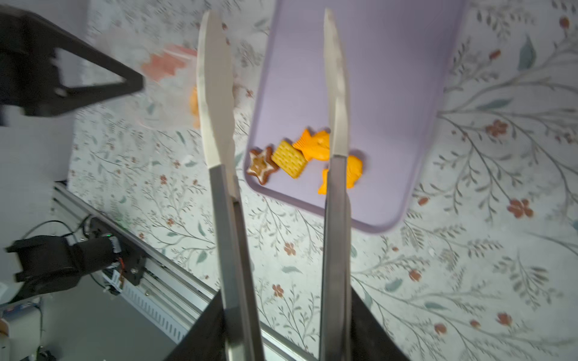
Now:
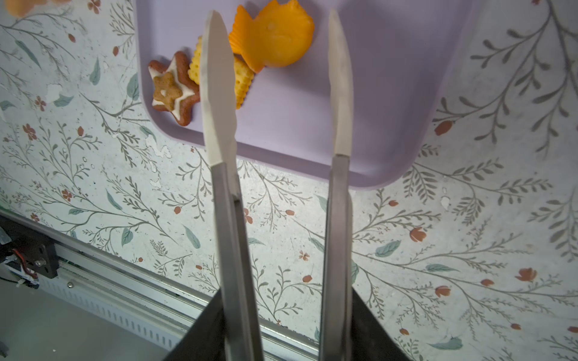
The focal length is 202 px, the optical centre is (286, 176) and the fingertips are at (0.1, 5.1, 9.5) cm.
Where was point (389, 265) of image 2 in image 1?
[396, 300]
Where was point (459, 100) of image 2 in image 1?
[430, 185]
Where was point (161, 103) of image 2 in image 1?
[253, 171]
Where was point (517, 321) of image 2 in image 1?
out of view
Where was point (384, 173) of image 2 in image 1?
[386, 224]
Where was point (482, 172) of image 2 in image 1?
[453, 232]
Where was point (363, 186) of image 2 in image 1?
[372, 232]
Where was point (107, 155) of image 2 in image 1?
[207, 198]
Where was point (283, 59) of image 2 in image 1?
[325, 157]
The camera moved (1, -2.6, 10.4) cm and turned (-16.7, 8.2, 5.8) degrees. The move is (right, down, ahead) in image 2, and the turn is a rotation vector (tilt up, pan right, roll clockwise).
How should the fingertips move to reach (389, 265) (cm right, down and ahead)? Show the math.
Same point in image 1: (396, 300)
Lens distortion: small, but non-square pixels can throw off triangulation
Depth by eye ~ 18.1 cm
Right of the camera ~ 9.3 cm
Down from the camera ~ 7.4 cm
Offset = (right, down, depth) - fingertips = (9.3, 7.4, 18.1) - (0.1, 5.1, 9.5) = (9.2, 2.3, 8.6) cm
Between the fingers? no
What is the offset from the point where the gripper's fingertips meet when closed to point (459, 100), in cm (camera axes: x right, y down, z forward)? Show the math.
Same point in image 1: (430, 185)
Lens distortion: small
Corrected for the turn = (430, 185) rotated by (16.7, -8.2, -5.8) degrees = (392, 114)
Shift in x = 392 - 459 = -67 px
Pixels from centre = 392 - 286 = 106 px
Depth = (focal length * move right - pixels from centre * move ahead) / shift = (202 * 1 - 106 * 10.4) / (-67) = (202 - 1102.4) / (-67) = -900.4 / (-67) = 13.4 cm
Right of the camera ~ 11.5 cm
Down from the camera ~ -4.8 cm
Offset = (right, down, depth) - fingertips = (11.5, -4.8, 13.4) - (0.1, 5.1, 9.5) = (11.4, -9.9, 3.9) cm
Between the fingers? no
